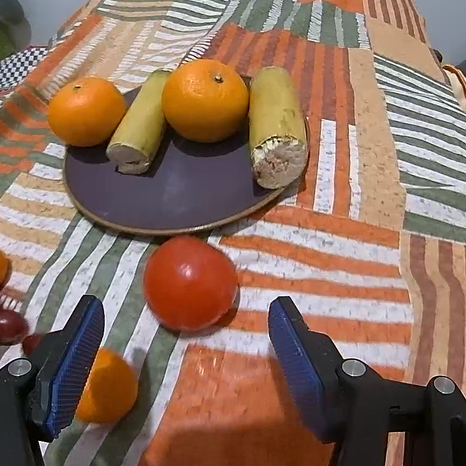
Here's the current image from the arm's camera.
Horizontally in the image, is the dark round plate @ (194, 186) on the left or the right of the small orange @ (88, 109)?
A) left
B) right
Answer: B) right
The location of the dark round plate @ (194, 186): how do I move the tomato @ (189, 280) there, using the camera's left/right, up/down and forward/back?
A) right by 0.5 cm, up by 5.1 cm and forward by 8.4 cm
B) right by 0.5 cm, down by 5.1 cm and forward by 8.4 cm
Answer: A) right by 0.5 cm, up by 5.1 cm and forward by 8.4 cm
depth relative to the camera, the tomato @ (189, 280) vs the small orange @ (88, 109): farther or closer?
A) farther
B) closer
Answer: B) closer
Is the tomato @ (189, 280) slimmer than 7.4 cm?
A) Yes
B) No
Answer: A) Yes
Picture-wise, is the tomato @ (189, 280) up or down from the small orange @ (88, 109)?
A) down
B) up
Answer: A) down
